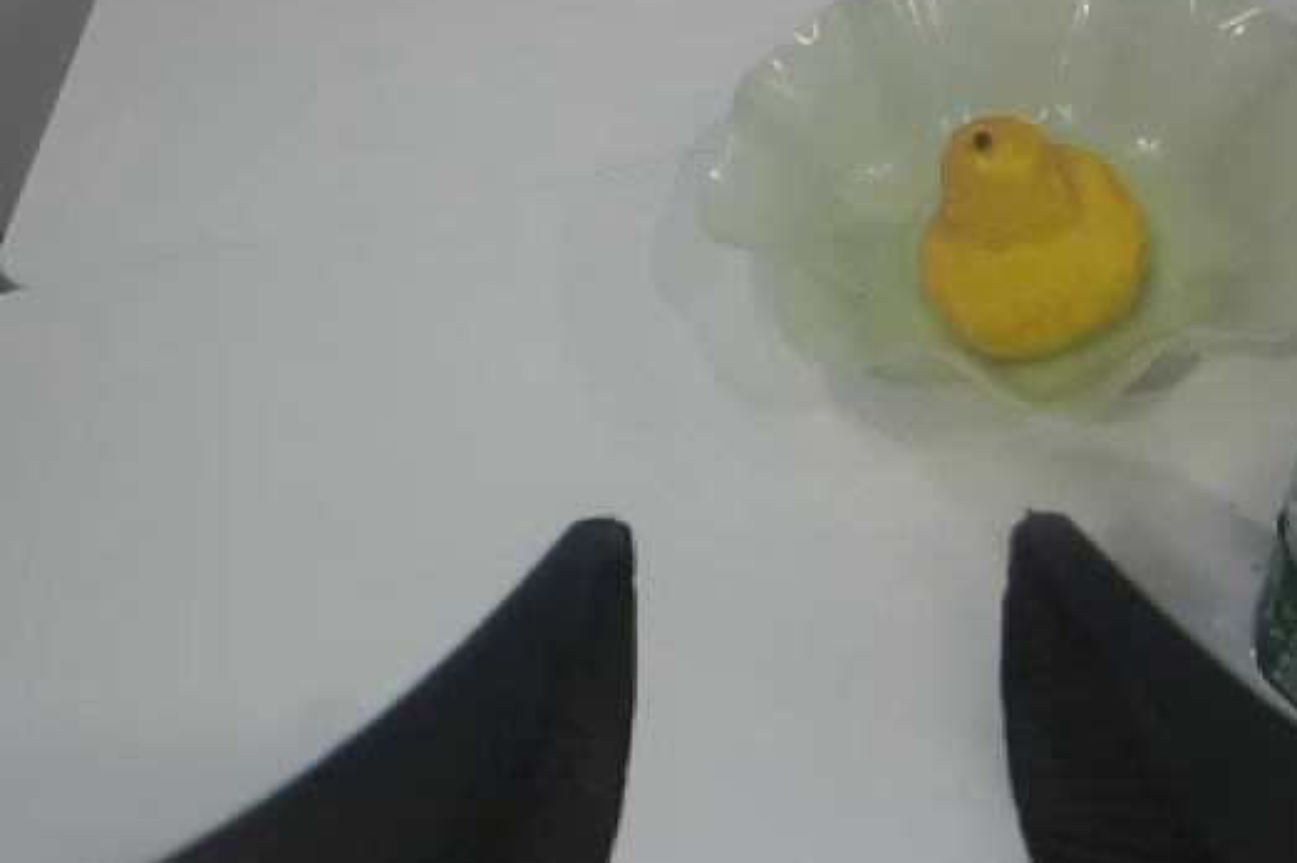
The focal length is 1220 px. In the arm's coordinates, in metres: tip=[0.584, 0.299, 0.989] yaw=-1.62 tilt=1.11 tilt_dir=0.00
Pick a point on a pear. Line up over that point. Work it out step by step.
Pear: pixel (1030, 246)
Spot straight below the gripper: below the image
Offset right in the image ≈ 0.052 m
Offset up in the image ≈ 0.206 m
Image right, in the arm's axes = (cos(yaw), sin(yaw)) = (cos(-1.62), sin(-1.62)) = (-0.049, -0.999)
Image up, in the arm's axes = (-sin(yaw), cos(yaw)) = (0.999, -0.049)
Move = offset right * image right + offset up * image up = 0.052 * (-0.049, -0.999) + 0.206 * (0.999, -0.049) = (0.203, -0.062) m
Goal = tip + move = (0.584, 0.299) + (0.203, -0.062) = (0.787, 0.237) m
Distance to move = sqrt(0.203^2 + (-0.062)^2) = 0.212 m
Already lined up (within 0.02 m)? 0.212 >= 0.02, so no
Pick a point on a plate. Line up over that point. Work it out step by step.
Plate: pixel (819, 174)
Spot straight below the gripper: below the image
Offset right in the image ≈ -0.016 m
Offset up in the image ≈ 0.287 m
Image right, in the arm's axes = (cos(yaw), sin(yaw)) = (cos(-1.62), sin(-1.62)) = (-0.049, -0.999)
Image up, in the arm's axes = (-sin(yaw), cos(yaw)) = (0.999, -0.049)
Move = offset right * image right + offset up * image up = -0.016 * (-0.049, -0.999) + 0.287 * (0.999, -0.049) = (0.287, 0.002) m
Goal = tip + move = (0.584, 0.299) + (0.287, 0.002) = (0.871, 0.301) m
Distance to move = sqrt(0.287^2 + 0.002^2) = 0.287 m
Already lined up (within 0.02 m)? 0.287 >= 0.02, so no
